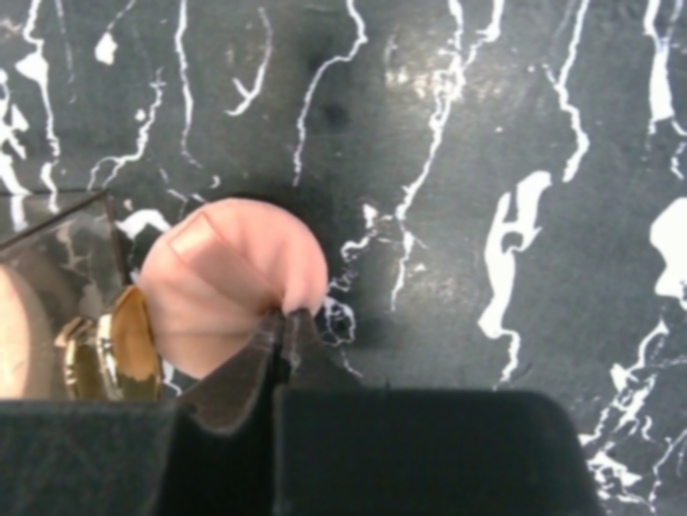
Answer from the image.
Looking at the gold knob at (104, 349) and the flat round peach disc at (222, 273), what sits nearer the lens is the gold knob.
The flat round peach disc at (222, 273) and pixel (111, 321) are 34mm apart.
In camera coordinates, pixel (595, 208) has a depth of 143mm.
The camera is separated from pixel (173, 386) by 161mm.
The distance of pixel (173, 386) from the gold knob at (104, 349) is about 61mm.
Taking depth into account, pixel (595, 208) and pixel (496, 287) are 35mm apart.
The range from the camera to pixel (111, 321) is 106mm.
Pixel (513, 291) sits 151mm from the camera.
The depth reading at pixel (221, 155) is 135mm.
